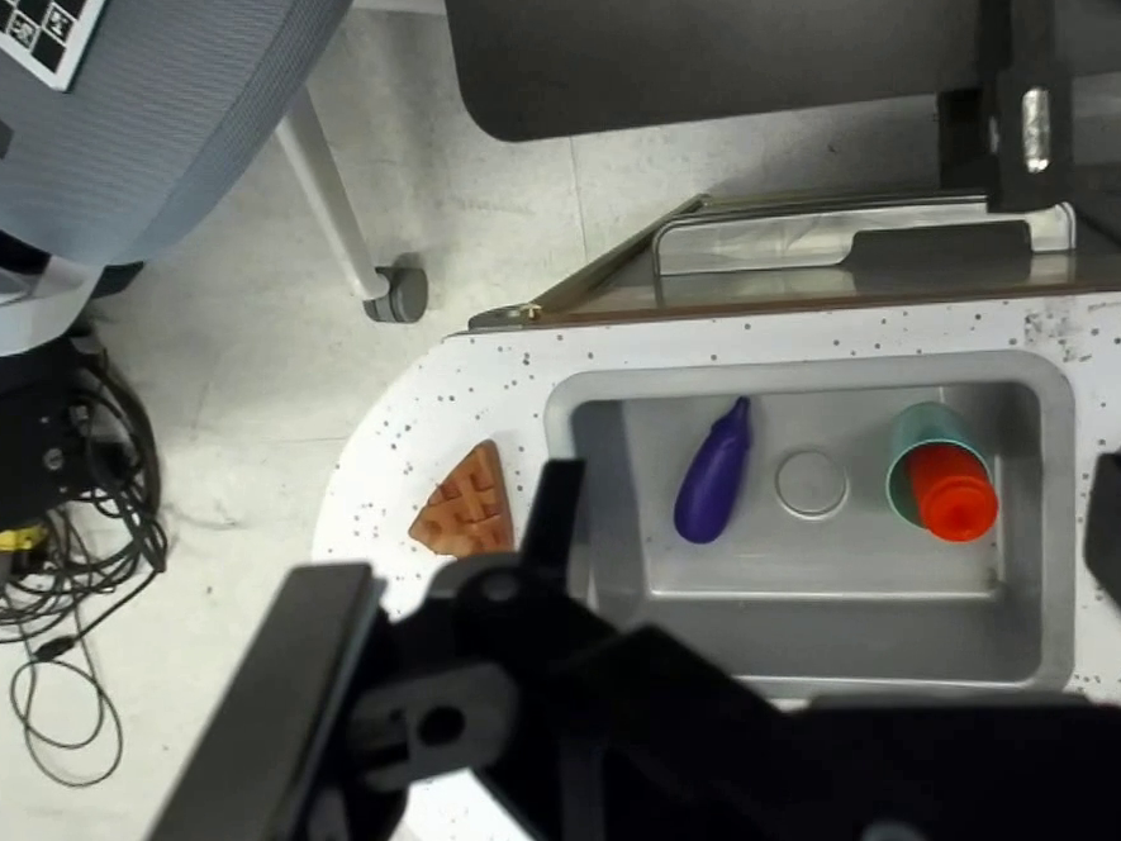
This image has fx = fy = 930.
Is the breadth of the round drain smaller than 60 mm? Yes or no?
Yes.

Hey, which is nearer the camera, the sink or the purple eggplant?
The sink is nearer the lens.

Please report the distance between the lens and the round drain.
534 mm, roughly.

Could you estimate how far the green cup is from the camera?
The camera is 470 mm from the green cup.

